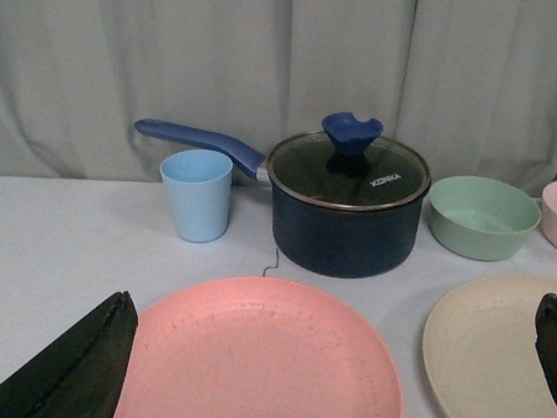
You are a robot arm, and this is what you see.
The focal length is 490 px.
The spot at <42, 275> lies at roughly 20.1 in from the camera.
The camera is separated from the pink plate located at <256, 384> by 15.5 in.
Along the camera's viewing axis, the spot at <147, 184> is 26.2 in out.
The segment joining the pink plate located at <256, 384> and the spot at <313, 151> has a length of 10.0 in.
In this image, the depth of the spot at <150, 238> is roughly 22.2 in.
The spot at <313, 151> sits 21.2 in from the camera.
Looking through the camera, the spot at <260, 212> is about 24.1 in away.
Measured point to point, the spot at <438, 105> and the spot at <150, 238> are 14.3 in apart.
